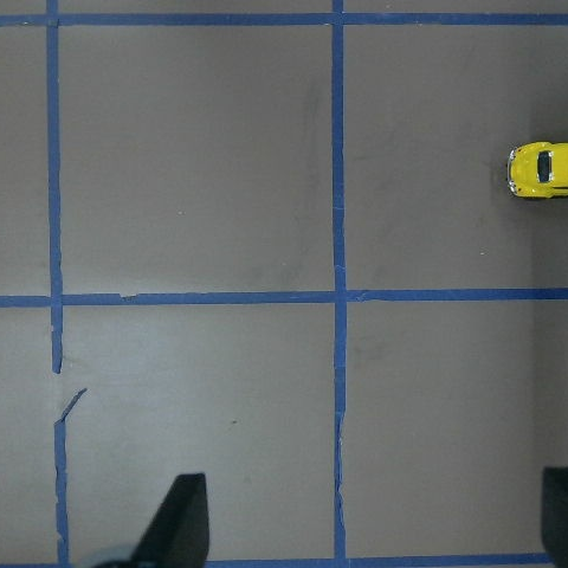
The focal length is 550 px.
Given the gripper's current pointing direction, how far ahead of the fingertips is the yellow beetle car? Answer: around 29.7 centimetres
Is the gripper more to the left than the yellow beetle car is? Answer: yes
